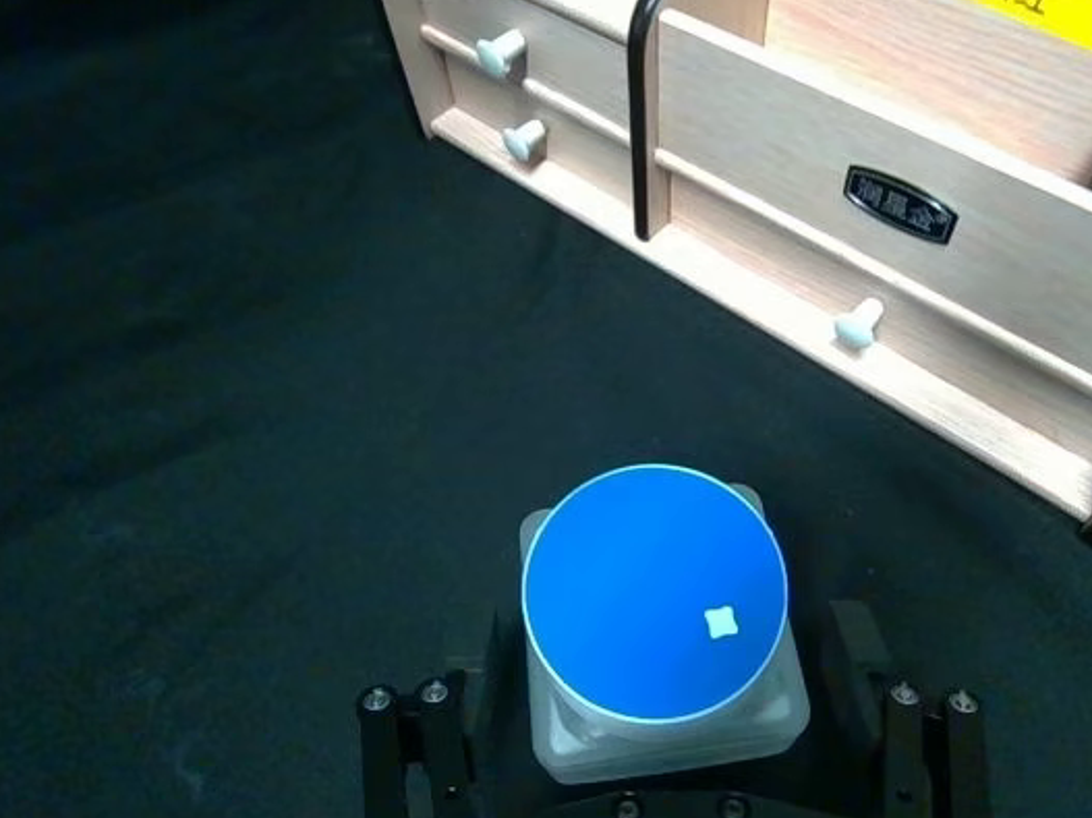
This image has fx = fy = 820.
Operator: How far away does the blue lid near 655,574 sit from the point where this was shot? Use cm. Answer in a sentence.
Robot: The blue lid near 655,574 has a depth from the camera of 16.4 cm.
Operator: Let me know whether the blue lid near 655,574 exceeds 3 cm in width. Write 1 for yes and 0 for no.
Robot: 1
